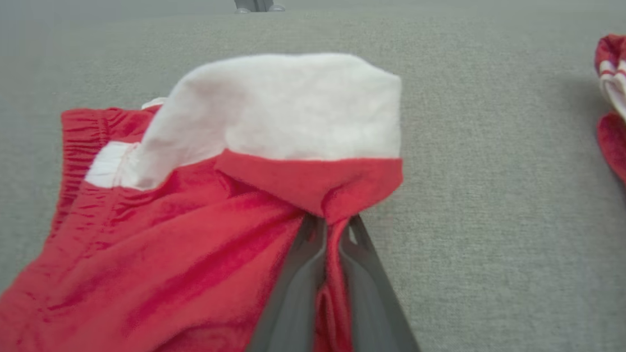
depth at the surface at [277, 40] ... 9.7in
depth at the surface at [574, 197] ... 5.7in
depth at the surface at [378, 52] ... 8.9in
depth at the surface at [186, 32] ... 10.6in
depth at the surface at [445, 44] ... 8.9in
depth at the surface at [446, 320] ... 4.7in
